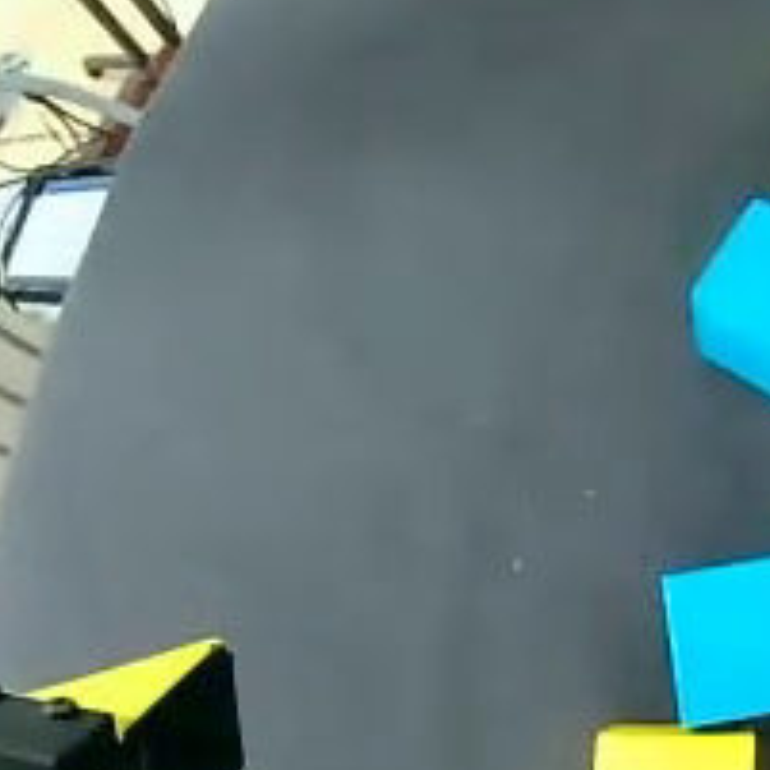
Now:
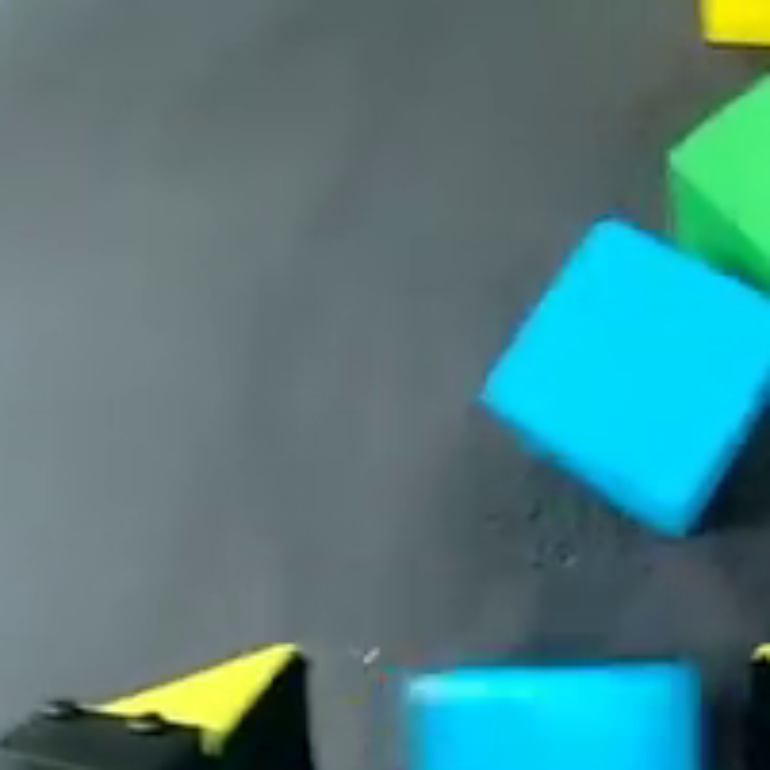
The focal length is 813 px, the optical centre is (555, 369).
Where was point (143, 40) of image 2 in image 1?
[365, 69]
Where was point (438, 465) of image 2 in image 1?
[630, 366]
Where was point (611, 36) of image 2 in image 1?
[734, 86]
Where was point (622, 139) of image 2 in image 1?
[746, 157]
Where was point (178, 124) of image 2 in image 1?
[407, 134]
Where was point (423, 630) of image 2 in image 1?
[620, 476]
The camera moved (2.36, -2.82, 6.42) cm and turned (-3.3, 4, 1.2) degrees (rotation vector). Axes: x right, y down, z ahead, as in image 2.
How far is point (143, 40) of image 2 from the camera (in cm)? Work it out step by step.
In image 1: (365, 69)
Lens distortion: too large to triangulate
Estimated depth: about 17.8 cm
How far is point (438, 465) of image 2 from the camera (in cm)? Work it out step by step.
In image 1: (630, 366)
Lens distortion: small
Without the rotation = (630, 366) rotated by (3.3, -4, -1.2) degrees = (573, 318)
Disparity in y = 318 - 465 = -147 px
Pixels from centre = 318 - 369 = -51 px
Depth = (focal length * move down - pixels from centre * move ahead) / disparity = (813 * (-2.82) - (-51) * 6.42) / (-147) = (-2292.66 - (-327.42)) / (-147) = -1965.24 / (-147) = 13.4 cm
